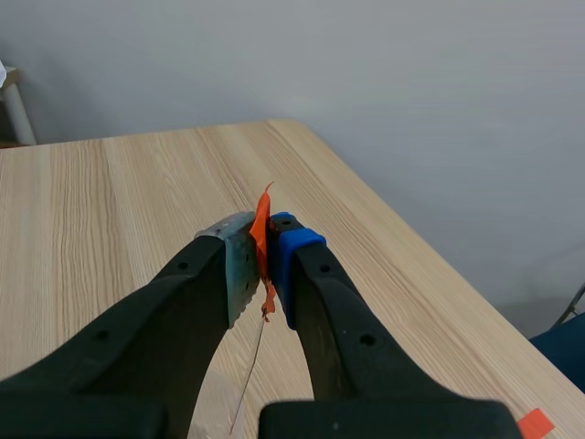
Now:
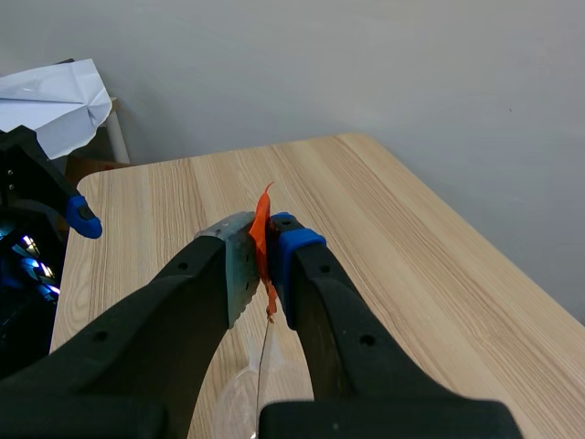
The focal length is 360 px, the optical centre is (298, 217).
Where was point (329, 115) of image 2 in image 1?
[259, 100]
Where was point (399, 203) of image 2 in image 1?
[328, 191]
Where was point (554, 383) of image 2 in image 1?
[467, 366]
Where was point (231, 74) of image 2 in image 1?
[152, 49]
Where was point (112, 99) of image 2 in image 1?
[10, 69]
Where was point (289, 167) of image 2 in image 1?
[214, 152]
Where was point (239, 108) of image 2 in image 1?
[162, 87]
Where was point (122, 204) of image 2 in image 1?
[14, 188]
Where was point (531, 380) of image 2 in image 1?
[447, 364]
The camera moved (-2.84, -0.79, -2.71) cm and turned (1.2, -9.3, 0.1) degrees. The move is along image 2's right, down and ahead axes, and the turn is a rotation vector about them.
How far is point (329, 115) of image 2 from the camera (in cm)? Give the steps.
Same point in image 1: (259, 100)
Lens distortion: small
Corrected for the turn = (259, 100) rotated by (-1.2, 9.3, -0.1) degrees = (317, 109)
Shift in x = 317 - 329 = -12 px
Pixels from centre = 317 - 298 = 19 px
Depth = (focal length * move right - pixels from centre * move ahead) / shift = (360 * (-2.84) - 19 * (-2.71)) / (-12) = (-1022.4 - (-51.49)) / (-12) = -970.91 / (-12) = 80.9 cm
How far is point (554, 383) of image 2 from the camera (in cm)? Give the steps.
Same point in image 1: (467, 366)
Lens distortion: small
Corrected for the turn = (467, 366) rotated by (-1.2, 9.3, -0.1) degrees = (547, 390)
Shift in x = 547 - 554 = -7 px, too small to triangulate
Depth ~ 37.8 cm
